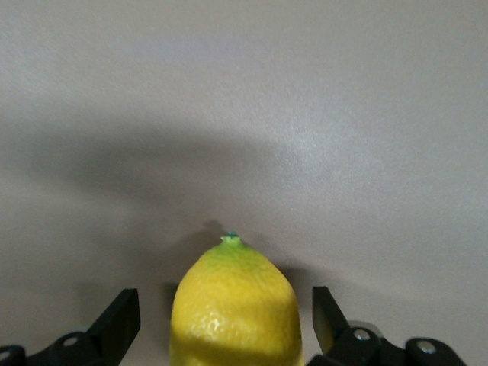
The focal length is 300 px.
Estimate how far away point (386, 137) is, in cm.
15.5
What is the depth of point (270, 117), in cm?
15.1
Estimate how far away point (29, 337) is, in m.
0.161
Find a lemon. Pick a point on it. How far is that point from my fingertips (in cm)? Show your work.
Where the fingertips would meet: at (226, 291), depth ≈ 16.4 cm
Lemon: at (234, 314), depth ≈ 10.7 cm
Forward = object depth - fingertip depth = 10.7 - 16.4 = -5.7 cm
Right of the fingertips ≈ 0.7 cm
Down from the fingertips ≈ -1.2 cm
Straight-line distance = √(forward² + right² + down²) = √((-5.7)² + 0.7² + (-1.2)²) = 5.9 cm
